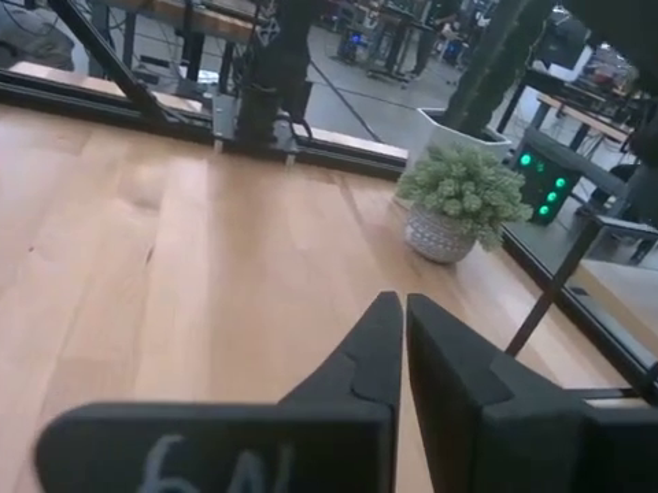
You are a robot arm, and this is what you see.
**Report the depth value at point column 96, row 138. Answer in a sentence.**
Its depth is about 22.6 inches.

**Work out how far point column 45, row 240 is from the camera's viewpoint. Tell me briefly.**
Roughly 15.3 inches from the viewpoint.

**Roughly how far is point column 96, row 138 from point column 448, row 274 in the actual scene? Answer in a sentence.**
It comes to 18.7 inches.

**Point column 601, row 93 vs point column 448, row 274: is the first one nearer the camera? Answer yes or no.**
no

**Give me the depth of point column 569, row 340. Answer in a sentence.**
Its depth is about 19.5 inches.

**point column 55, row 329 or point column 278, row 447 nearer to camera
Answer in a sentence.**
The nearer one is point column 278, row 447.

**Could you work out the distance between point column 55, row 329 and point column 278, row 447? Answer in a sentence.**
I get 13.3 inches.

